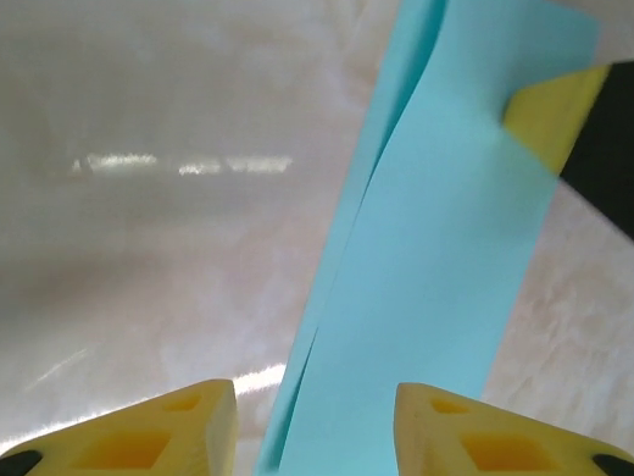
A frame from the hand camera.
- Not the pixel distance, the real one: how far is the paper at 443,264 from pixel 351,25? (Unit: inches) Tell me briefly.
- About 3.5 inches, straight-line.
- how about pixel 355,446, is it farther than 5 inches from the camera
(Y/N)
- Y
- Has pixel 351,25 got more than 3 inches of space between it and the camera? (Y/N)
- Y
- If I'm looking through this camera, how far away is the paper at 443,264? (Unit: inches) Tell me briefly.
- 6.9 inches from the camera.
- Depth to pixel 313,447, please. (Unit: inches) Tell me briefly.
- Depth: 6.2 inches.
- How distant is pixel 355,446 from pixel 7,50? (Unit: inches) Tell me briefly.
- Best guess: 6.0 inches.
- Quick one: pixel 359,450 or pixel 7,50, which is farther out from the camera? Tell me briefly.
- I'd go with pixel 359,450.
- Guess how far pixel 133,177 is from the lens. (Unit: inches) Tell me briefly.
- That's 4.4 inches.
